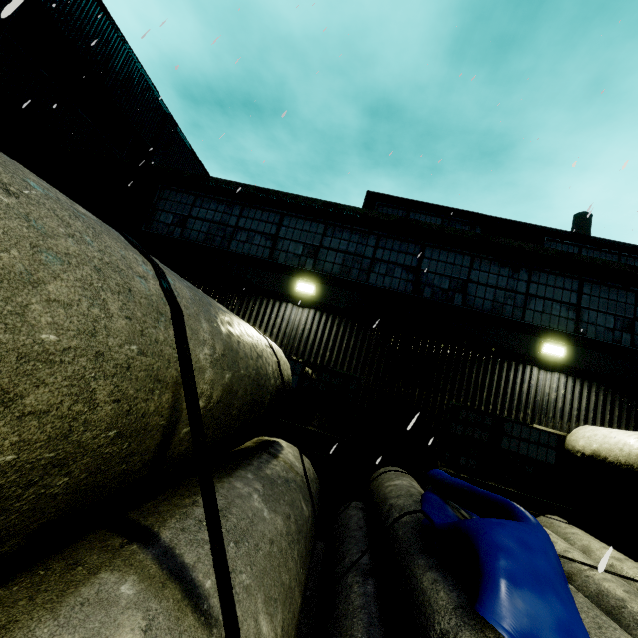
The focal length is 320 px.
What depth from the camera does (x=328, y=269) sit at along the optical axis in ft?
27.7

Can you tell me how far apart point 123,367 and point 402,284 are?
7485 millimetres

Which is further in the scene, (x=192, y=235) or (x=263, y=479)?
(x=192, y=235)

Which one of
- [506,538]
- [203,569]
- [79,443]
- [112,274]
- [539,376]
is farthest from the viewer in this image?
[539,376]

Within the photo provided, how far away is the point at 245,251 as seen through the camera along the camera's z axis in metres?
8.73

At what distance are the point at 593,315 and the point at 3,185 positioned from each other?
10.1 m

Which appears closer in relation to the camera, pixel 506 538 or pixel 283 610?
pixel 283 610

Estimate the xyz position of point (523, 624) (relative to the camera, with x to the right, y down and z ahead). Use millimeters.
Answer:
(1342, 2002, 2090)

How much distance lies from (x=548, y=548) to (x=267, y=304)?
6780 millimetres

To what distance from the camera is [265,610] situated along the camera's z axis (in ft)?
6.91

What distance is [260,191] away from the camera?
28.8 ft

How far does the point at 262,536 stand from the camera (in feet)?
8.69

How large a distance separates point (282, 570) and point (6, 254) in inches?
113

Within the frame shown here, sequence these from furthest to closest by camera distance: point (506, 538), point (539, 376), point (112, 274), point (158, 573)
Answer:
point (539, 376), point (506, 538), point (158, 573), point (112, 274)

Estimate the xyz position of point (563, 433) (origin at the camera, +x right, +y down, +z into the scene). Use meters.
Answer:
(5.43, 2.53, 7.08)

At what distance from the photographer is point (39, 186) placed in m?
1.37

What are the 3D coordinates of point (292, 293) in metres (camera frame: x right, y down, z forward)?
(-0.68, -0.65, 8.20)

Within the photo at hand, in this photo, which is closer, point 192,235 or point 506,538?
point 506,538

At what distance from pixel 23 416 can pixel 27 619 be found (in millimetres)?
910

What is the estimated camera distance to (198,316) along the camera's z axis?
7.80 ft

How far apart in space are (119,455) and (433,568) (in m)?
3.03

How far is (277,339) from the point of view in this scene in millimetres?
7977

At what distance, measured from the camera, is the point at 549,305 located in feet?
25.6
